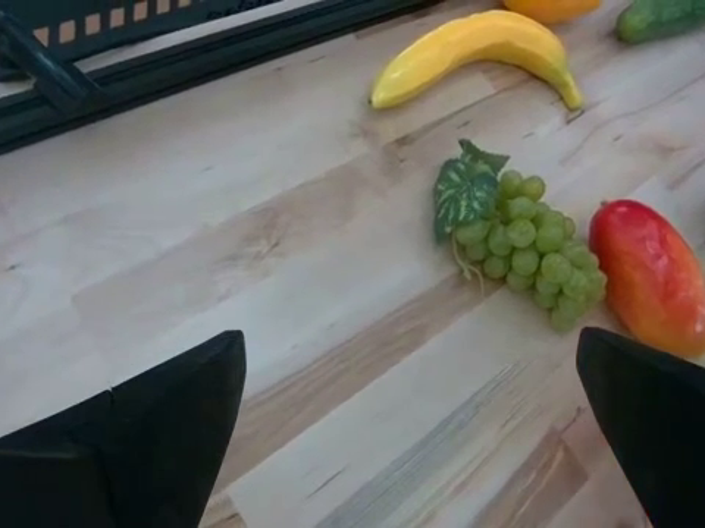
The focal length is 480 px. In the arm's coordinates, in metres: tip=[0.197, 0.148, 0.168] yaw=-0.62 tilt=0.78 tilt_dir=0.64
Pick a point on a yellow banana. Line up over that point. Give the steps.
Yellow banana: pixel (497, 35)
Going straight down, the gripper lands at: (295, 417)
Error right in the picture ~ 0.136 m
Error up in the picture ~ 0.288 m
Picture right, in the arm's axes = (cos(yaw), sin(yaw)) = (cos(-0.62), sin(-0.62)) = (0.814, -0.581)
Picture up, in the arm's axes = (-sin(yaw), cos(yaw)) = (0.581, 0.814)
Move = error right * picture right + error up * picture up = 0.136 * (0.814, -0.581) + 0.288 * (0.581, 0.814) = (0.278, 0.155) m
Goal = tip + move = (0.197, 0.148) + (0.278, 0.155) = (0.475, 0.303) m
Length of the move = sqrt(0.278**2 + 0.155**2) = 0.318 m
Lined up to begin with (within 0.02 m)? 0.318 >= 0.02, so no
